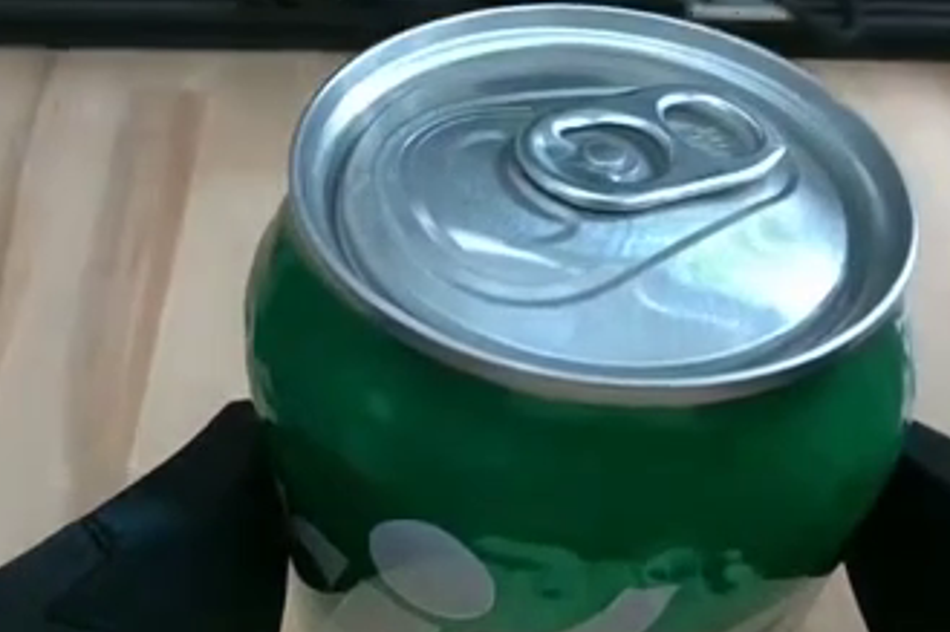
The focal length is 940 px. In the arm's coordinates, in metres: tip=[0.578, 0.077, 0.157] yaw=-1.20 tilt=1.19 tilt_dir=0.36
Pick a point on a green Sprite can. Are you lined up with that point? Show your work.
Green Sprite can: pixel (581, 370)
Going straight down, the gripper lands at: (592, 454)
Offset right in the image ≈ -0.006 m
Offset up in the image ≈ -0.023 m (measured in the arm's xy plane; from this camera angle, the point appears above the landing spot)
Image right, in the arm's axes = (cos(yaw), sin(yaw)) = (cos(-1.20), sin(-1.20)) = (0.362, -0.932)
Image up, in the arm's axes = (-sin(yaw), cos(yaw)) = (0.932, 0.362)
Move = offset right × image right + offset up × image up = -0.006 × (0.362, -0.932) + (-0.023) × (0.932, 0.362) = (-0.024, -0.003) m
Goal = tip + move = (0.578, 0.077) + (-0.024, -0.003) = (0.554, 0.074) m
Length of the move = √((-0.024)² + (-0.003)²) = 0.024 m
Lined up (within 0.02 m)? 0.024 ≥ 0.02, so no
